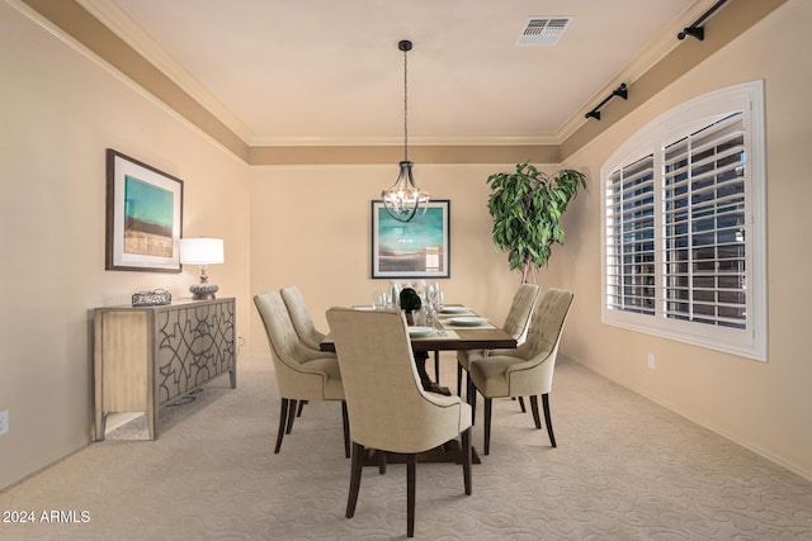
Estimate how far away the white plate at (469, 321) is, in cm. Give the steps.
Opposite edges: (447, 321), (487, 321)
Actual size ≈ 27.7 cm
Size in pixels = 487 − 447 = 40 px
Focal length ≈ 440 px
Distance = focal length × actual size ÷ size in pixels = 440 × 27.7 ÷ 40 = 304.7 cm
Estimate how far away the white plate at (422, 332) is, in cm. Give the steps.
Opposite edges: (408, 332), (434, 331)
Actual size ≈ 14.9 cm
Size in pixels = √((434 − 408)² + (332 − 331)²) = 26 px
Distance = focal length × actual size ÷ size in pixels = 440 × 14.9 ÷ 26 = 252.2 cm
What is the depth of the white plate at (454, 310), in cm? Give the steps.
Opposite edges: (439, 311), (470, 311)
Actual size ≈ 27.9 cm
Size in pixels = 470 − 439 = 31 px
Distance = focal length × actual size ÷ size in pixels = 440 × 27.9 ÷ 31 = 396.0 cm
